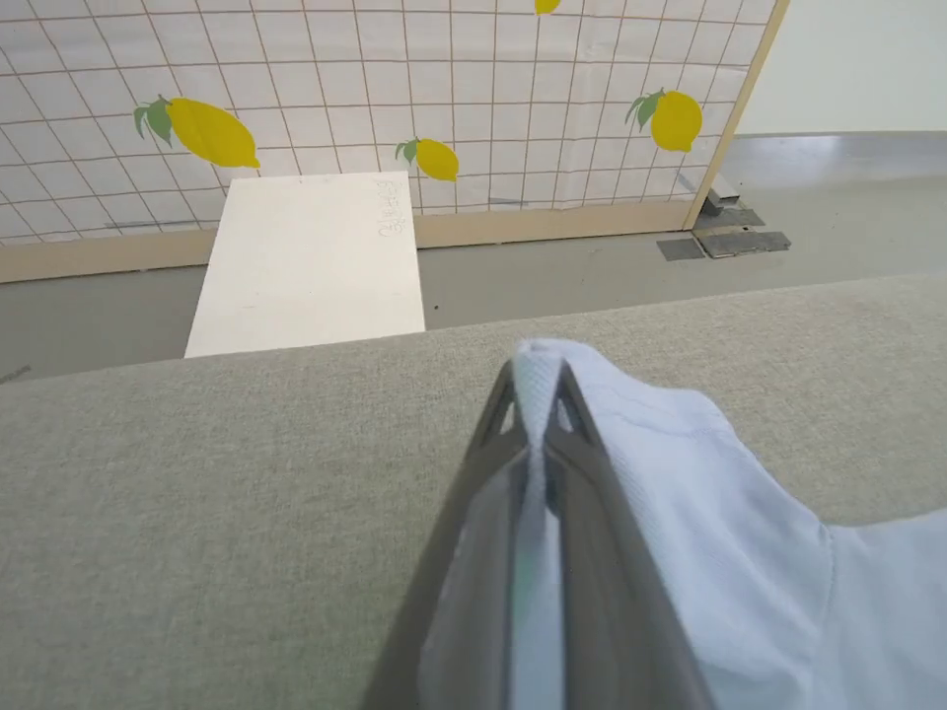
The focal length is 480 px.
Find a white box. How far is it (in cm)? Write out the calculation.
Pixel: (307, 260)
Opposite edges: (207, 268), (416, 248)
Size in pixels = √((416 - 207)² + (268 - 248)²) = 210 px
Physical size ≈ 22.6 cm
Depth = focal length · physical size / size in pixels = 480 · 22.6 / 210 = 51.7 cm
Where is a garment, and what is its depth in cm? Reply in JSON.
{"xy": [874, 593], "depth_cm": 14.4}
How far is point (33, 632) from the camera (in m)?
0.126
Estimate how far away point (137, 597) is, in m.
0.134
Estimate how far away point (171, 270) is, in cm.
69.6
